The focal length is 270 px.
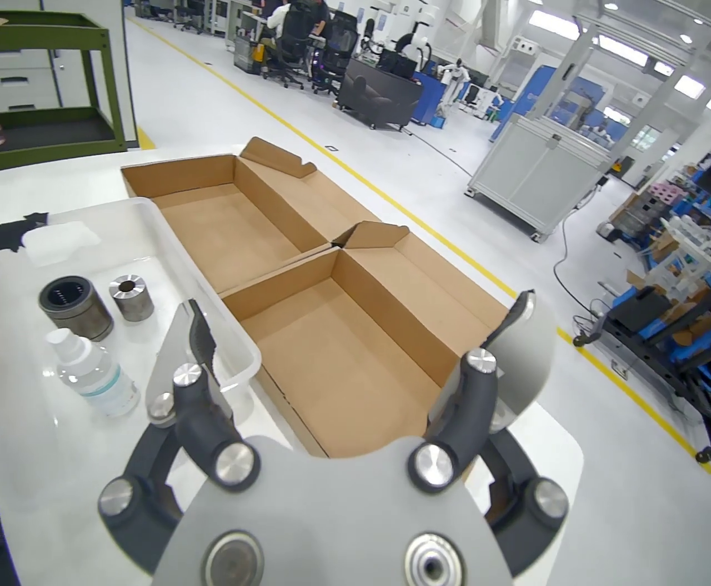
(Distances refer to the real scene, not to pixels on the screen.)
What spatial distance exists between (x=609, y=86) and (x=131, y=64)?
4.924 metres

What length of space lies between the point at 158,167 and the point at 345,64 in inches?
183.18

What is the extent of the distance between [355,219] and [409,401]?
1.454ft

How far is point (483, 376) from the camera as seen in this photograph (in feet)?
0.262

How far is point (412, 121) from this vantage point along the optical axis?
477.8cm

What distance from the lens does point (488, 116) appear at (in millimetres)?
6790

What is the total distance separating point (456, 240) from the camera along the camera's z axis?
6.855 feet

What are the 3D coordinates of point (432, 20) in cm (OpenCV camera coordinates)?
(105.8, -327.3, 305.8)

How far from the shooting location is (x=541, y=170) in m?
2.442

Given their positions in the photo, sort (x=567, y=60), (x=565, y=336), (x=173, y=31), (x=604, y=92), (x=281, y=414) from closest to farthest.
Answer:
(x=281, y=414) → (x=565, y=336) → (x=567, y=60) → (x=604, y=92) → (x=173, y=31)

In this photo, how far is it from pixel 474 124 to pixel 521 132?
5045 millimetres

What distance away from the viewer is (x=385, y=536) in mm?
47

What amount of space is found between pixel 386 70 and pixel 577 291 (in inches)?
135.33

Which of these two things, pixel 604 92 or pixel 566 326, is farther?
pixel 604 92

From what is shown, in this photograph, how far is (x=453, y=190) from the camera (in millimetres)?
2893

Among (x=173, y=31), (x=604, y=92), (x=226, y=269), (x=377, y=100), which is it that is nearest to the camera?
(x=226, y=269)

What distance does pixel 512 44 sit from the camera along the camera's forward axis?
5.616 metres

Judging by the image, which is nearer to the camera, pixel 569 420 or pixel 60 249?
pixel 60 249

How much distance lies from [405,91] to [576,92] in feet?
6.579

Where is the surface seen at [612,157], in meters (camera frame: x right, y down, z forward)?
(2.266, -1.077, 2.064)

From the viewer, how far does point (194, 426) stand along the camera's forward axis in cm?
6.9

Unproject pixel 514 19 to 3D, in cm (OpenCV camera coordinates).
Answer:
(372.9, -589.9, 528.9)

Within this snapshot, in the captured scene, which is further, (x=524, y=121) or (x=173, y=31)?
(x=173, y=31)
